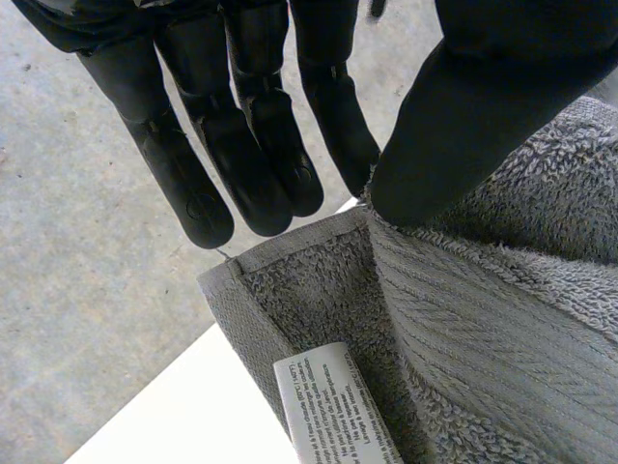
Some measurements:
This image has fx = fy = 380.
[INFO] camera depth of the spot at pixel (204, 402): 469 millimetres
[INFO] viewer distance to the spot at pixel (105, 153): 602 millimetres
[INFO] farther one between the spot at pixel (379, 139) and the spot at pixel (11, 277): the spot at pixel (379, 139)
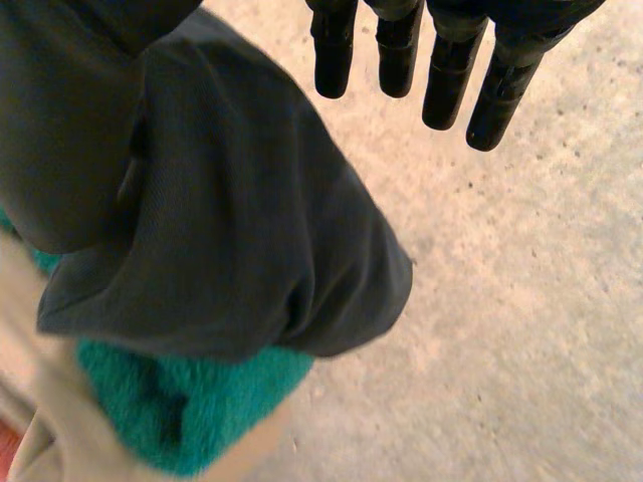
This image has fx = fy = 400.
[INFO] camera depth of the spot at pixel (413, 354): 601 millimetres
[INFO] viewer distance to the spot at pixel (610, 187): 572 millimetres
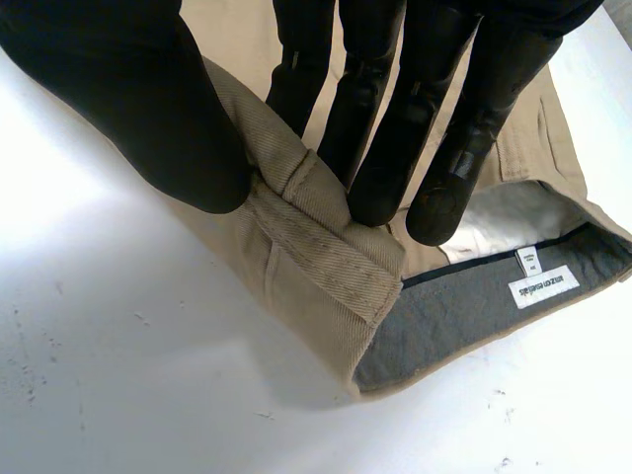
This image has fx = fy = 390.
[INFO] camera depth of the white label at (544, 288): 250 millimetres
[INFO] viewer distance to the spot at pixel (529, 227): 266 millimetres
